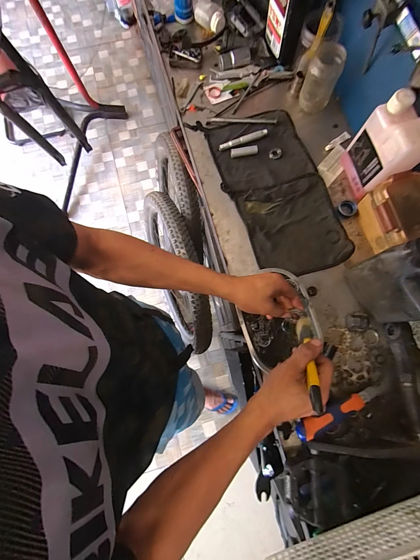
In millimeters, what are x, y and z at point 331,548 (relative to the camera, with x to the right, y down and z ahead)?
(171, 377, 346)

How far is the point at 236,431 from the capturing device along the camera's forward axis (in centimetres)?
34.0

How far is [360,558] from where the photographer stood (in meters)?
0.316

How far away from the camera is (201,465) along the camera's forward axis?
331mm

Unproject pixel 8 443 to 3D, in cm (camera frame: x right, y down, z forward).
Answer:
(-12.3, 10.0, 15.1)

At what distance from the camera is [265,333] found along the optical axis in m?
0.519

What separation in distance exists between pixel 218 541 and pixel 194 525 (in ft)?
4.031

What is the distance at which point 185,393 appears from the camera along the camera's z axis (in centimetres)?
60.4

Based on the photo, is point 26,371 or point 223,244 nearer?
point 26,371

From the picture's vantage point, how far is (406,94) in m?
0.430

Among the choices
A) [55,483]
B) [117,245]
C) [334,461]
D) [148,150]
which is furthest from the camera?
[148,150]

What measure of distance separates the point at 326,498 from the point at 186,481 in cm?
32.8

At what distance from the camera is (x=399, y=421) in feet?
1.577

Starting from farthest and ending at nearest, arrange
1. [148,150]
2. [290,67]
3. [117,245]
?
[148,150], [290,67], [117,245]

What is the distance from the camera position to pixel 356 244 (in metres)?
0.570

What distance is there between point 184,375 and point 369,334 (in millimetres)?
418

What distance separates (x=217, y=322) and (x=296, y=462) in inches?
35.89

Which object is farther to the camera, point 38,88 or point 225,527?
point 225,527

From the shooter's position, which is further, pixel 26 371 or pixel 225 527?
pixel 225 527

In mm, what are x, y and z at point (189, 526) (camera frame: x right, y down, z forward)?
(-25, 302, 302)

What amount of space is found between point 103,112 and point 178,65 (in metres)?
1.130

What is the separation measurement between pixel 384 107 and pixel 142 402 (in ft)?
2.116

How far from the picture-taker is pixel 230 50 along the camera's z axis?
25.34 inches
